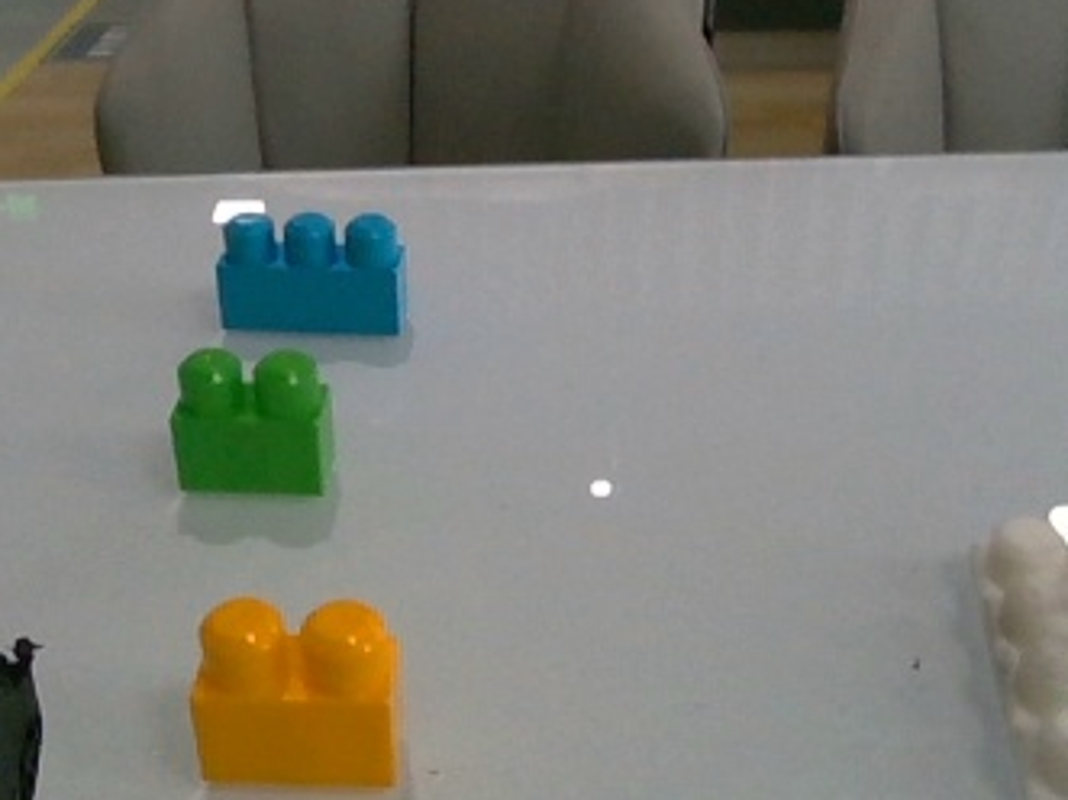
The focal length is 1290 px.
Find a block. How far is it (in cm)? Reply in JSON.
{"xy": [292, 711], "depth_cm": 40.3}
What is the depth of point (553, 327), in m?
0.69
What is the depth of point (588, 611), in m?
0.49
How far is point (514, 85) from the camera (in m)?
1.04
